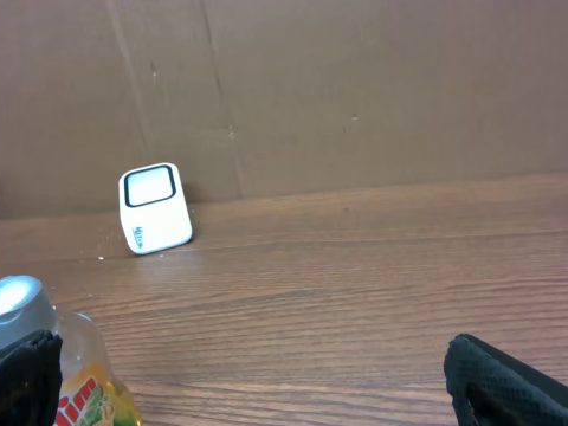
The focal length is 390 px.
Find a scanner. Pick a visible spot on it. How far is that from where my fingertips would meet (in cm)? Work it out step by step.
Where the fingertips would meet: pixel (262, 352), depth ≈ 9.5 cm
Scanner: pixel (154, 207), depth ≈ 52.6 cm
Forward = object depth − fingertip depth = 52.6 − 9.5 = 43.1 cm
Right of the fingertips ≈ -14.9 cm
Down from the fingertips ≈ -4.0 cm
Straight-line distance = √(forward² + right² + down²) = √(43.1² + (-14.9)² + (-4.0)²) = 45.8 cm
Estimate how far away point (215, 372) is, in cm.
32.9
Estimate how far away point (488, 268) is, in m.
0.396
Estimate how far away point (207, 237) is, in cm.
55.8
